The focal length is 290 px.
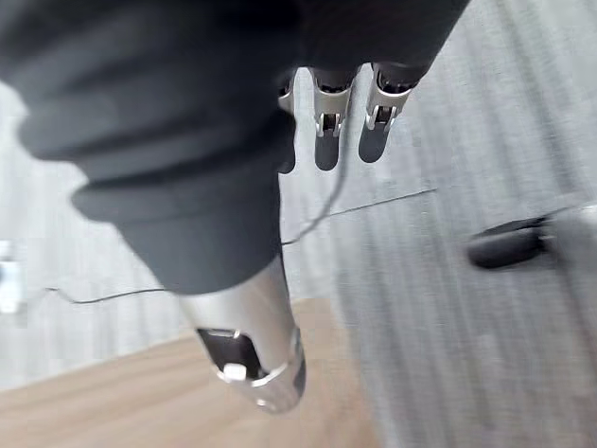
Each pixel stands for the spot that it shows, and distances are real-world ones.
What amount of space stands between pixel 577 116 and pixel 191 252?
0.661 metres

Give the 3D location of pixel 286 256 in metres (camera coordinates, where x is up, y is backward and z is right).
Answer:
(-0.078, -0.691, -0.032)

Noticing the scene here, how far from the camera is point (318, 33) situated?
6.2cm

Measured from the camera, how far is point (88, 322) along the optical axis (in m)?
1.045

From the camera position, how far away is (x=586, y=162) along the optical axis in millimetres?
469

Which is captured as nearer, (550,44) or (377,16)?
(377,16)

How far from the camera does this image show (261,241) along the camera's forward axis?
0.060 meters

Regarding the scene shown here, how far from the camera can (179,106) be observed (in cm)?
4.3

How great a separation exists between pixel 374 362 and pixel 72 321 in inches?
46.09

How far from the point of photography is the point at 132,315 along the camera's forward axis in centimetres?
93.1

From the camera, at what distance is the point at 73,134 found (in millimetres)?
44

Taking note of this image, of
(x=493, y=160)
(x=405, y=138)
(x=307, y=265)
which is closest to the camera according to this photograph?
(x=493, y=160)

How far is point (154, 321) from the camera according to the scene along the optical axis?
882 millimetres

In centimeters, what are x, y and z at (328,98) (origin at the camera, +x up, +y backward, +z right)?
(6.2, -14.3, 1.4)

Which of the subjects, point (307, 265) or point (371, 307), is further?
point (307, 265)

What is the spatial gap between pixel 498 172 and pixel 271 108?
1.953ft

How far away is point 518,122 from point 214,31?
2.068 ft

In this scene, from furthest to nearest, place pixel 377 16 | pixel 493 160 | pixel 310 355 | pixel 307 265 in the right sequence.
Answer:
pixel 307 265 → pixel 493 160 → pixel 310 355 → pixel 377 16

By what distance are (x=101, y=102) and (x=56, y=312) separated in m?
1.525

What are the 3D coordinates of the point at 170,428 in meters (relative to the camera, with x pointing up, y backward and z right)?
(-0.173, -0.234, -0.108)

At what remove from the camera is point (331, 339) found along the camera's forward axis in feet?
1.812

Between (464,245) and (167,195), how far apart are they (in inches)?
23.23

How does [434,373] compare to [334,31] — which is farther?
[434,373]
